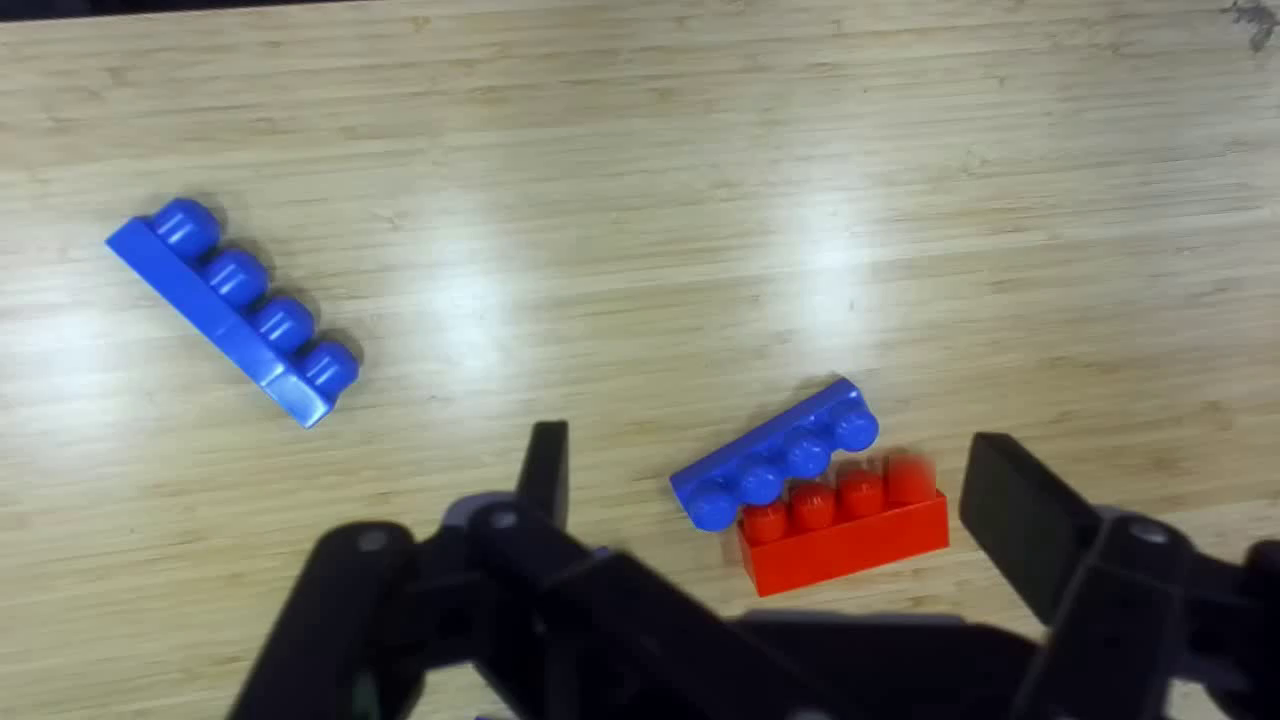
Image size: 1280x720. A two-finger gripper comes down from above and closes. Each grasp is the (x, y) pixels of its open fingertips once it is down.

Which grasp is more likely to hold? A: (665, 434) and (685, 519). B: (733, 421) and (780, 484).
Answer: B

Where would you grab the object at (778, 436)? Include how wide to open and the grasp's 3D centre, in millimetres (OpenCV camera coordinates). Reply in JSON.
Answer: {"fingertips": [[754, 403], [803, 483]], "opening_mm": 67, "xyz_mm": [87, 50, 454]}

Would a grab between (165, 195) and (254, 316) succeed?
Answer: No

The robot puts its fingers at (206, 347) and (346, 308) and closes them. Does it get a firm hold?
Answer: Yes

